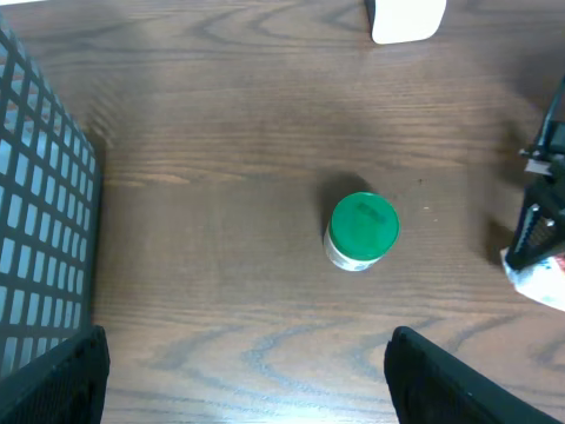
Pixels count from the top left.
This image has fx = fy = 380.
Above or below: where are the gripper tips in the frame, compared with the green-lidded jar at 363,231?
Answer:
Below
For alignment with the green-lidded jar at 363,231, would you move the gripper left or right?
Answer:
Right
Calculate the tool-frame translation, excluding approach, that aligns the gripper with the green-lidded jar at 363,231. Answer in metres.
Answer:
0.116 m to the right, 0.108 m down
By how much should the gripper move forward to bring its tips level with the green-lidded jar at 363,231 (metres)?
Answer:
Roughly 0.256 m
